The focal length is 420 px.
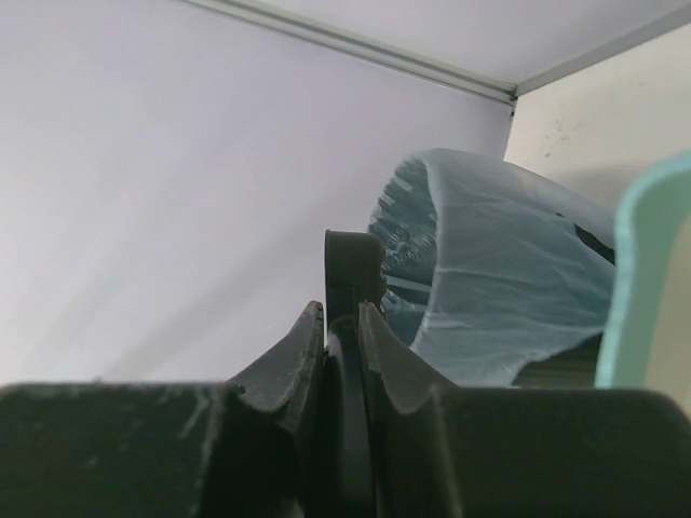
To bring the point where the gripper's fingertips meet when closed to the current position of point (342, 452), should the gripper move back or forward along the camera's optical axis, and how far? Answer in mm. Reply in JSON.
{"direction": "back", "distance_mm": 65}

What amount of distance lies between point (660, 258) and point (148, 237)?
0.717 meters

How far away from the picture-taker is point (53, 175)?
27.08 inches

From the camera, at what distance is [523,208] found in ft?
1.124

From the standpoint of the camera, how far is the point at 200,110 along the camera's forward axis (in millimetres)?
722

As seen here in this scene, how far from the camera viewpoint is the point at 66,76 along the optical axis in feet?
2.218

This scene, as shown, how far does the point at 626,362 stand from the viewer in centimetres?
30.5

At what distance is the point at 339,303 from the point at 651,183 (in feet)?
0.756

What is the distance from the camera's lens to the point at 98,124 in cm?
69.3

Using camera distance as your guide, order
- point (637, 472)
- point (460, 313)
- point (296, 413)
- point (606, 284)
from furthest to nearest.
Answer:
point (606, 284)
point (460, 313)
point (296, 413)
point (637, 472)

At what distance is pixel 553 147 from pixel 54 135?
0.796 meters

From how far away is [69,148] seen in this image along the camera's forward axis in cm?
68.8

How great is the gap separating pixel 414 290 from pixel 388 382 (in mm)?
443

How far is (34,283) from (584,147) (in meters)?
0.885

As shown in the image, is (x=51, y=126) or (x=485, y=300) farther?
(x=51, y=126)

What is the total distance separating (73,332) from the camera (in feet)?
2.372

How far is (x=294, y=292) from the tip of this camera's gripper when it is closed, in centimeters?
65.0

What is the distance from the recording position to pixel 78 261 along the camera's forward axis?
2.334ft

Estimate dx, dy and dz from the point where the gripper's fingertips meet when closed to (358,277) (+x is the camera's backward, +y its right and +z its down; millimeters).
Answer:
(-32, 7, -11)

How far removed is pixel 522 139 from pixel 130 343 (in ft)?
2.545

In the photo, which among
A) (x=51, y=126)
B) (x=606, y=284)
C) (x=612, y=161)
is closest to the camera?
(x=606, y=284)

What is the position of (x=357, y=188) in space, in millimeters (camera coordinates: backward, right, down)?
(-793, 20, -139)

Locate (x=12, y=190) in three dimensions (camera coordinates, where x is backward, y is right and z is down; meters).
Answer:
(-0.679, -0.547, -0.117)

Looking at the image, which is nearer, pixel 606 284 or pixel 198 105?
pixel 606 284

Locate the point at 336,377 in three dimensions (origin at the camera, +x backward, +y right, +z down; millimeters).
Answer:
(-109, -3, 30)

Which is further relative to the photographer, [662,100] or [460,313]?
[662,100]

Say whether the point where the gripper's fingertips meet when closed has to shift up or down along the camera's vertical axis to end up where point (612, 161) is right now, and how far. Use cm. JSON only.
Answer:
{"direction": "up", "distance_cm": 14.3}
